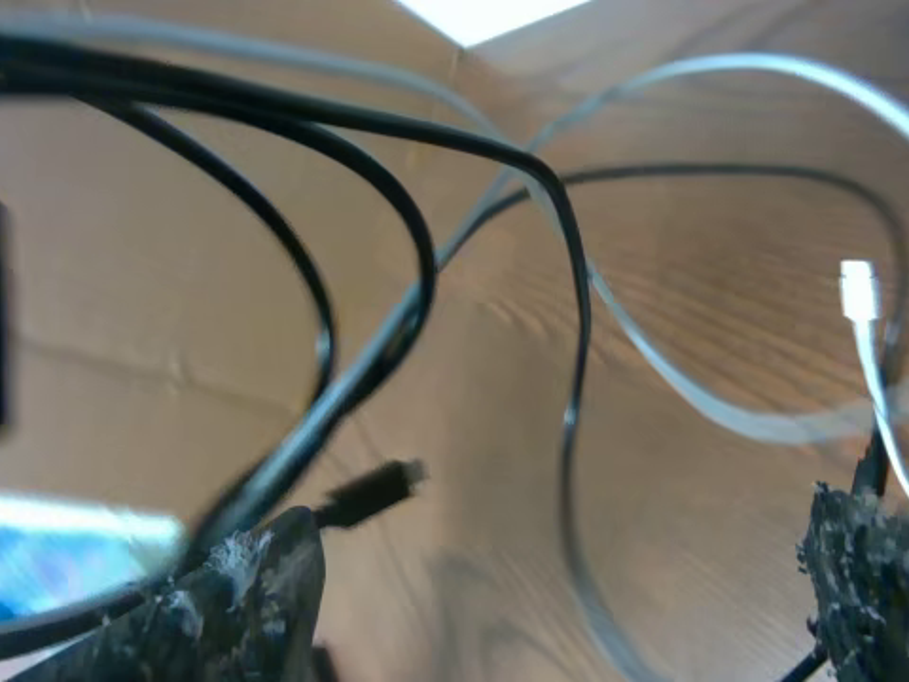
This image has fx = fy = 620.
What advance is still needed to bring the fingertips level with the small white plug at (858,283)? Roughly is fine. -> 0.23 m
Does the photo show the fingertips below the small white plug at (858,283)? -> yes
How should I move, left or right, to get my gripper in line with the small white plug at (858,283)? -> right
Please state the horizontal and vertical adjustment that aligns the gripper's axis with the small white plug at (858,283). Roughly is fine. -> 0.16 m to the right; 0.03 m down
